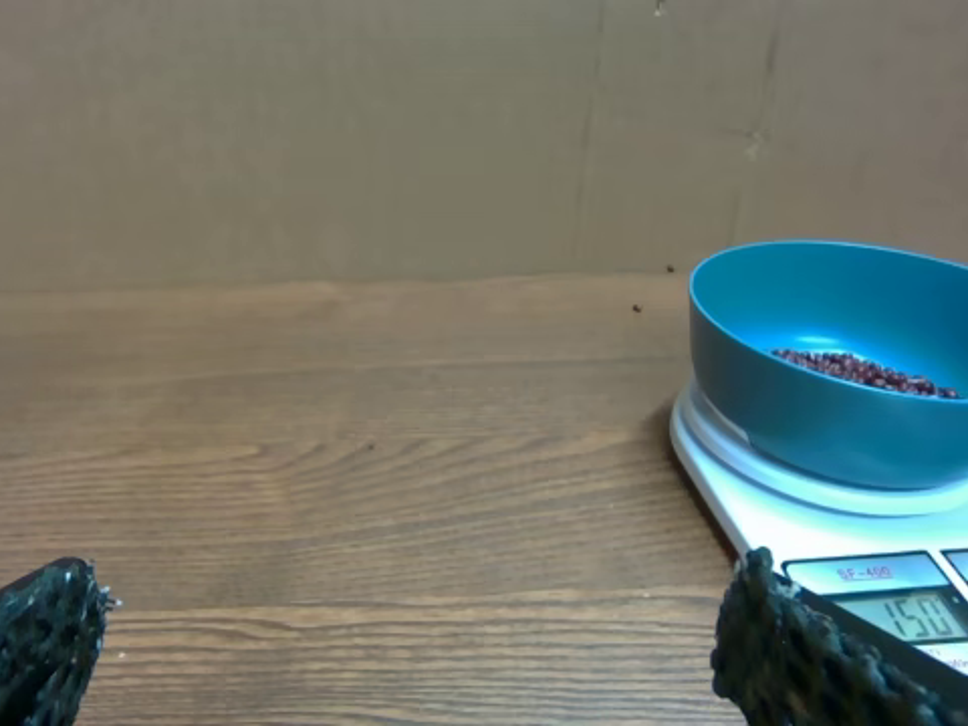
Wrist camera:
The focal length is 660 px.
<question>Distance of the scale at (904,593) from the gripper fingertips?
(A) 10.8 inches
(B) 1.5 inches
(C) 2.9 inches
(D) 5.6 inches</question>
<answer>A</answer>
<question>How much left-right adjustment before the fingers are lined up with the bowl at (874,364)?
(A) right by 10.3 inches
(B) left by 10.3 inches</question>
<answer>A</answer>
<question>Approach-axis distance from fingertips to the bowl at (874,364), please.
(A) 1.3 inches
(B) 10.6 inches
(C) 5.3 inches
(D) 2.6 inches</question>
<answer>B</answer>
